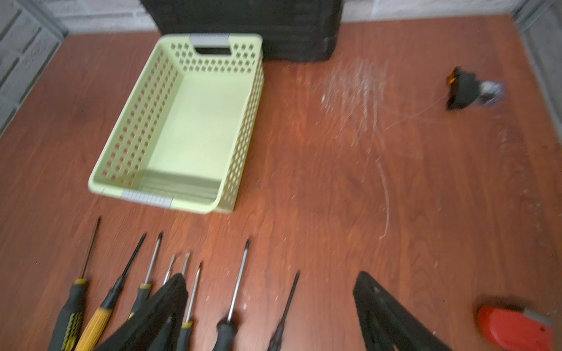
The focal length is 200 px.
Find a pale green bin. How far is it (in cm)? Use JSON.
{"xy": [172, 158], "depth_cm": 37.6}
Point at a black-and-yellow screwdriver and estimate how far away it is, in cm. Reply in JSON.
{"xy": [145, 285], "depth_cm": 29.7}
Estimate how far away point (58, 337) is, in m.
0.281
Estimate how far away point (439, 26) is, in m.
0.399
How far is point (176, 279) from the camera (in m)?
0.087
